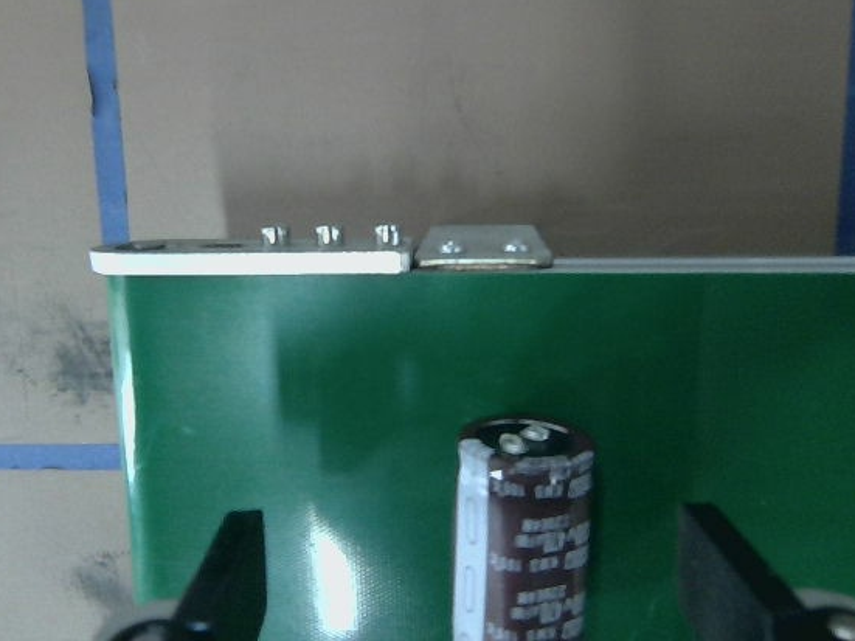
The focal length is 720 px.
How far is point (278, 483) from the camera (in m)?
0.19
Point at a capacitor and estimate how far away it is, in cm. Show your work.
Location: (523, 478)
Endpoints: (455, 527), (588, 533)
Span in pixels = √((588 − 455)² + (533 − 527)²) = 133 px
Real span ≈ 3.1 cm
Distance from the camera = focal length × real span ÷ span in pixels = 720 × 3.1 ÷ 133 = 16.8 cm
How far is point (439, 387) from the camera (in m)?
0.18
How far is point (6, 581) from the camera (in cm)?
27.7
